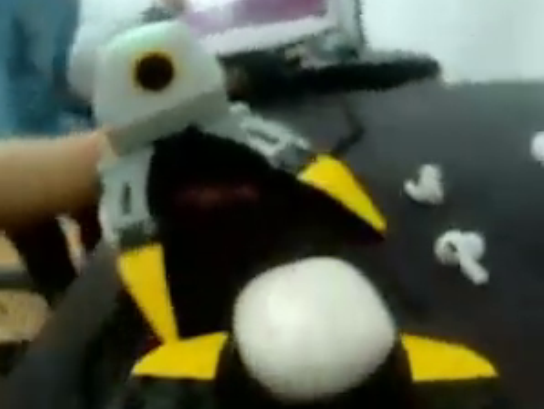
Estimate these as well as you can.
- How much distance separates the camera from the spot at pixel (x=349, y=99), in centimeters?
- 60.8 centimeters.
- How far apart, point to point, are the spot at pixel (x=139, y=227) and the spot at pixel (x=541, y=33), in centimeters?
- 87.7 centimeters.
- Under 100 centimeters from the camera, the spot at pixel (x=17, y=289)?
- Yes.
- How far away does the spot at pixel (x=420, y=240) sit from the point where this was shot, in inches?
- 7.6 inches.
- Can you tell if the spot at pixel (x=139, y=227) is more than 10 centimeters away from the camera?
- Yes.
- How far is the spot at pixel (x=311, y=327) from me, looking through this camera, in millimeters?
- 105 millimeters.
